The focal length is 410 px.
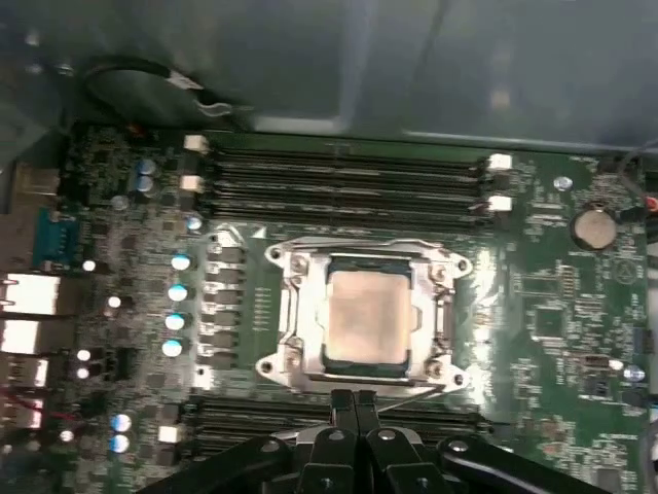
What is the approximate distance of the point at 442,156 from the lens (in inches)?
8.29

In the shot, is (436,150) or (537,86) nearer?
(537,86)

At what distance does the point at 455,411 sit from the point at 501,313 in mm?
53

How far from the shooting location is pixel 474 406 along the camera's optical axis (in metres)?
0.20

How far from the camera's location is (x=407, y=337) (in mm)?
194

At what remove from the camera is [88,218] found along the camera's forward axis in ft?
0.68

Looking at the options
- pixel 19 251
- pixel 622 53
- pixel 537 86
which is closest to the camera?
pixel 622 53

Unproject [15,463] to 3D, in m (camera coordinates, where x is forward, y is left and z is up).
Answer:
(0.184, 0.141, -0.096)

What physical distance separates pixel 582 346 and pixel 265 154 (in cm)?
18.6

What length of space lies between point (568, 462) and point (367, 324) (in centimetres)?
11.9

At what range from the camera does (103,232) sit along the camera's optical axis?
0.673 ft

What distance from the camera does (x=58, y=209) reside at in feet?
0.68

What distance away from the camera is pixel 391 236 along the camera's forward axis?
20.6 cm

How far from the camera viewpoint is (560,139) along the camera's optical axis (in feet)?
0.67

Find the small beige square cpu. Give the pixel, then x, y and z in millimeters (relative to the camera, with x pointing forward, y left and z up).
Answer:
(367, 317), at (195, -20, -31)

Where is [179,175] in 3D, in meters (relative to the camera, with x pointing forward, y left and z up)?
(0.210, 0.076, 0.039)

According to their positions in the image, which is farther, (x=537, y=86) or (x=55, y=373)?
(x=55, y=373)

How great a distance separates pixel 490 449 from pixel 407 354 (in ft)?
0.29

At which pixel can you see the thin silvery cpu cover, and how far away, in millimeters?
[298,309], 197 millimeters
